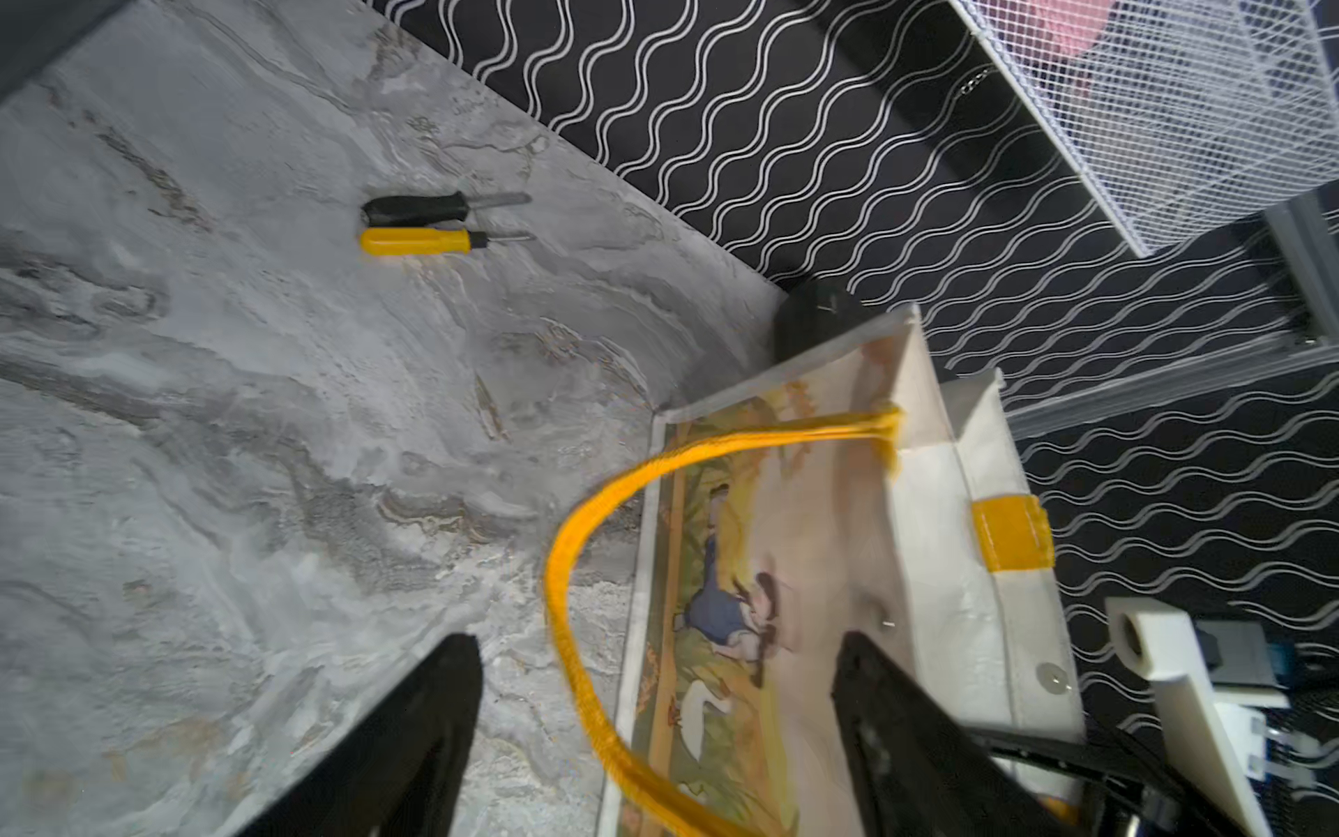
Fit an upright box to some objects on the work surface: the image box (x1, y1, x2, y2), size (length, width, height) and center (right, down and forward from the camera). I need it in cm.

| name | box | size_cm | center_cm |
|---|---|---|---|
| yellow screwdriver | [361, 227, 534, 256] | [11.1, 1.7, 1.7] | [-17.4, -12.6, 35.7] |
| black screwdriver | [362, 192, 531, 227] | [12.6, 2.4, 1.8] | [-17.7, -15.8, 36.7] |

